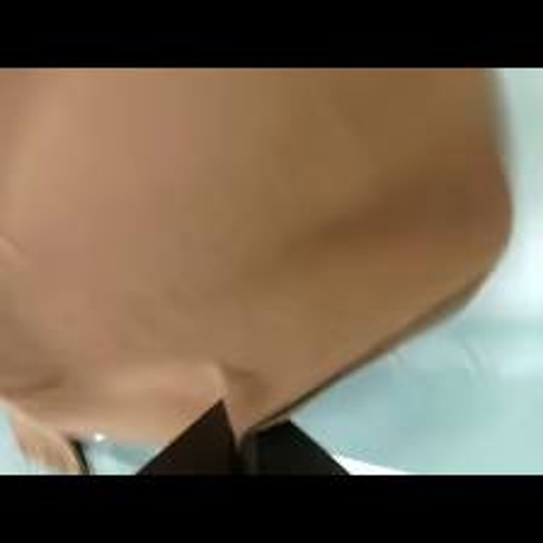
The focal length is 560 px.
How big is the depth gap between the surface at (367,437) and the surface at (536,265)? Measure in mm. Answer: 83
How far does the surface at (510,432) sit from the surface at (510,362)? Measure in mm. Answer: 32
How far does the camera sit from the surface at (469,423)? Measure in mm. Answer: 241
